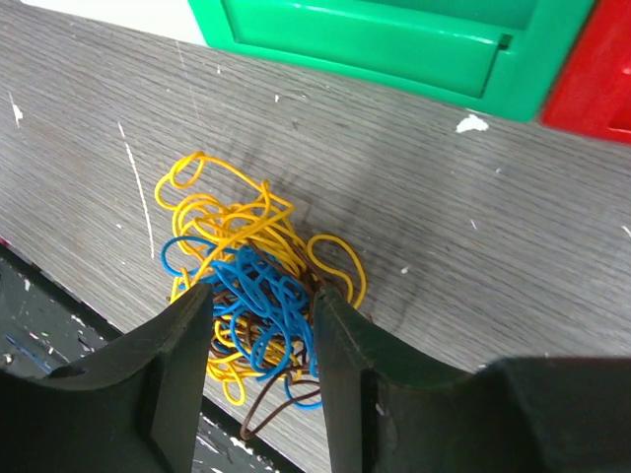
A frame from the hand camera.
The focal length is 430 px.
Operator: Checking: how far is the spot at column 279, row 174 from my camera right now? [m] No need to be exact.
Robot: Approximately 0.20 metres.
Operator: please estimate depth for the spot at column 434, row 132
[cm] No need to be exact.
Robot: Approximately 17 centimetres.
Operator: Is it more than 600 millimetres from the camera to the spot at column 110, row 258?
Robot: No
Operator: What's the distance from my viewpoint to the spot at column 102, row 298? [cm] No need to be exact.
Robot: 27 centimetres.
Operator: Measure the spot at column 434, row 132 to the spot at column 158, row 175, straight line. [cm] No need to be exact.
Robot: About 15 centimetres apart.
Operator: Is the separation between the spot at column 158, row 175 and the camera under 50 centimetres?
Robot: Yes
